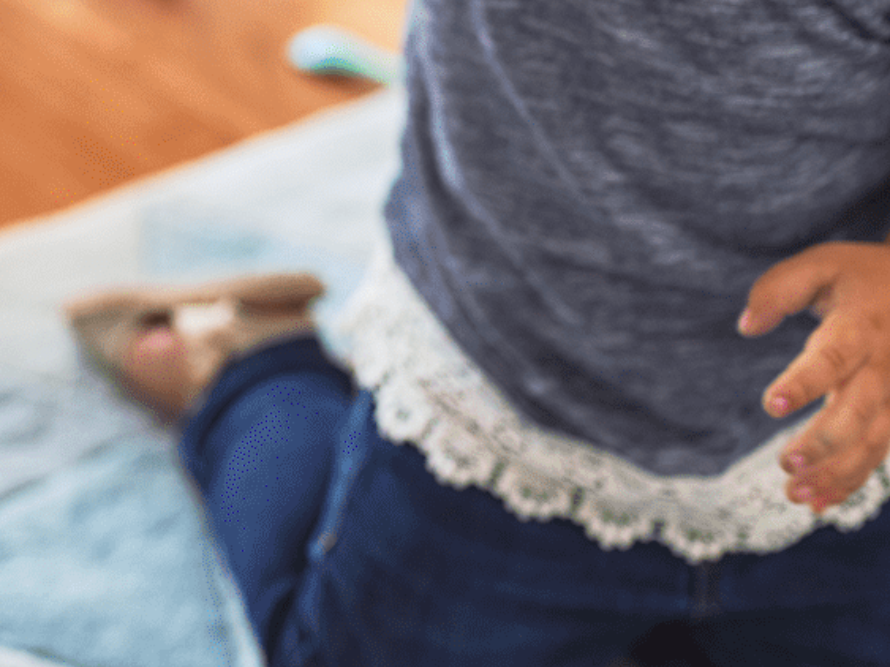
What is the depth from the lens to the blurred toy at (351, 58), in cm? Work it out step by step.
Edges: (288, 44), (401, 61)
Physical span across the line of sight ≈ 6.3 cm
Span in pixels = √((401 - 288)² + (61 - 44)²) = 114 px
Focal length ≈ 1930 px
Distance = focal length · physical span / span in pixels = 1930 · 6.3 / 114 = 106.7 cm
